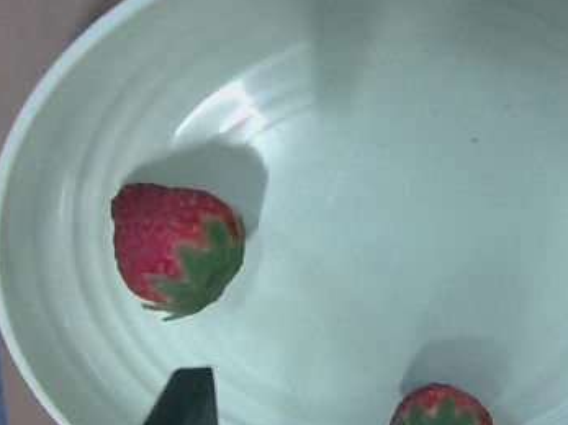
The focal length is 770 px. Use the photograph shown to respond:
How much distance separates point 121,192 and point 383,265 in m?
0.07

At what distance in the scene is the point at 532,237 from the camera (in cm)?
19.5

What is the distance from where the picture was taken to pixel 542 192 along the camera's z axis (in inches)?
7.38

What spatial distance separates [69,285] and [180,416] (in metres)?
0.09

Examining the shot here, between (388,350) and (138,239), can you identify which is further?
(388,350)

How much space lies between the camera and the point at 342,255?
20.6 cm

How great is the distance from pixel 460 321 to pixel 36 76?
12.8 centimetres

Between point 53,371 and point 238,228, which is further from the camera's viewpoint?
point 53,371

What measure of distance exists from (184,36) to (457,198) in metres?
0.08

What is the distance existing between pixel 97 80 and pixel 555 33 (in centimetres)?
9.9

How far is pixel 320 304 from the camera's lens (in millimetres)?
216

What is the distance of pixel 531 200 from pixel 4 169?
0.12 meters

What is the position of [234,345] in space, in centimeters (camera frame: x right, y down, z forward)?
(-1.4, 3.9, 22.7)

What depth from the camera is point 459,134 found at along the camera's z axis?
0.18 meters

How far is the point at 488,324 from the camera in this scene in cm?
21.3

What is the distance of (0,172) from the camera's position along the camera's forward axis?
0.590ft

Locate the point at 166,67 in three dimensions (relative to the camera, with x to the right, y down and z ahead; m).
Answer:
(-0.025, -0.032, 0.171)

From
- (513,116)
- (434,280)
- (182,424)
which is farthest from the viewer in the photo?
(434,280)

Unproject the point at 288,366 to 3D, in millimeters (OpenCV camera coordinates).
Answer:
(2, 46, 230)

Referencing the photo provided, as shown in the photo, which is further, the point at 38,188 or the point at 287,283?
the point at 287,283

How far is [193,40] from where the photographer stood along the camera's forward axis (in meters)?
0.17

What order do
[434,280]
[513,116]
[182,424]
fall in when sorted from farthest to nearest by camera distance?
[434,280] → [513,116] → [182,424]

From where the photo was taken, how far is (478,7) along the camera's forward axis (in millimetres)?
156
